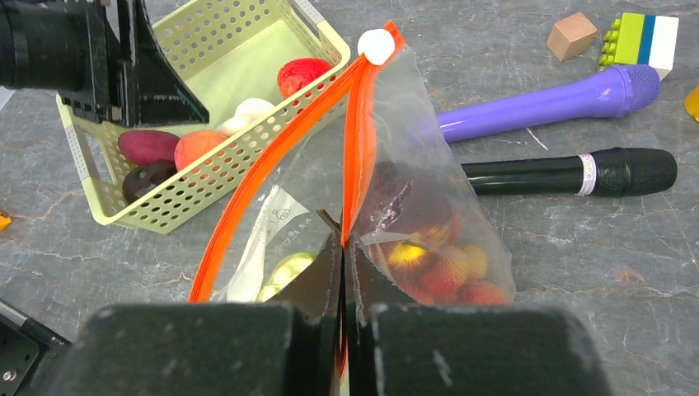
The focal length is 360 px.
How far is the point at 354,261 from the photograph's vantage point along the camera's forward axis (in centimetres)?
10.9

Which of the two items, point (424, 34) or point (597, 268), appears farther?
point (424, 34)

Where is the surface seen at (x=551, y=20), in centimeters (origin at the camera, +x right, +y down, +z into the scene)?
(23.7, -20.8, 41.0)

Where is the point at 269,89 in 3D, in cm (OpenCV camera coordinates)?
(-9.9, -13.9, 45.1)

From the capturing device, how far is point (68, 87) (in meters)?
0.258

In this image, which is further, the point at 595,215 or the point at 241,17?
the point at 241,17

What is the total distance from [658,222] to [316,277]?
361 mm

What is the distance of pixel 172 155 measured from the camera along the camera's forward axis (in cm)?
40.3

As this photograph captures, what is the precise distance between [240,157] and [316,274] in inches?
11.69

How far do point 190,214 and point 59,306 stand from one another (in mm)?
185

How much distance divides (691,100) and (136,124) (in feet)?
1.640

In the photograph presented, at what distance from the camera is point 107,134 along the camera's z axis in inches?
16.84

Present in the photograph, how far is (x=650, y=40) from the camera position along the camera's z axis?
34.4 centimetres

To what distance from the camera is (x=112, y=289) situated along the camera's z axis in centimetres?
39.8

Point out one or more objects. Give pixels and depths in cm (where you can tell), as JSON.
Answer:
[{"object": "green cabbage", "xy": [284, 268]}, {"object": "purple toy microphone", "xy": [536, 103], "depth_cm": 34.2}, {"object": "orange-red zipper", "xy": [354, 140]}]

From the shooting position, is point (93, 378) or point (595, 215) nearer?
point (93, 378)

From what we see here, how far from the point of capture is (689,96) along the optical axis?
34.4cm

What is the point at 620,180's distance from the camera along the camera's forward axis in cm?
29.9
